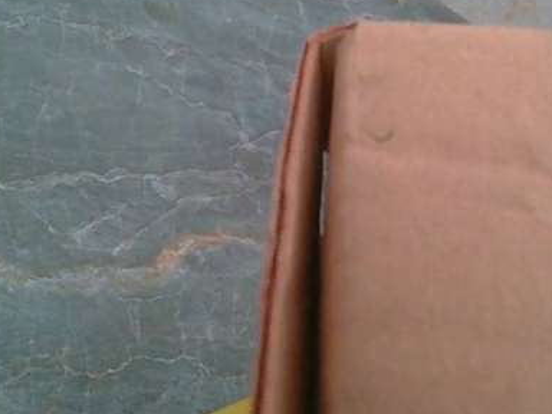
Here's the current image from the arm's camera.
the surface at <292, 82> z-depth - 28 centimeters
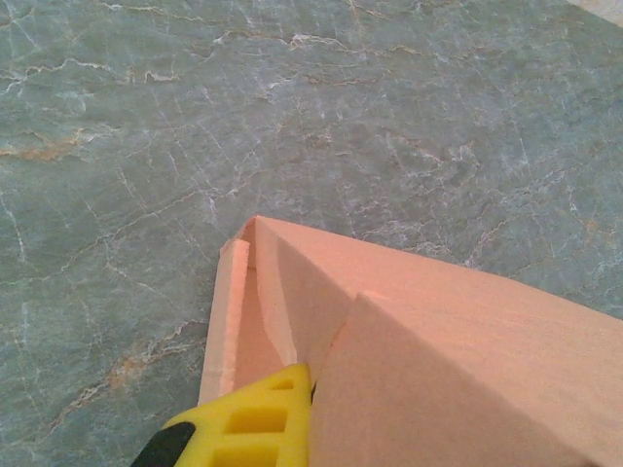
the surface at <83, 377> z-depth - 15 centimeters
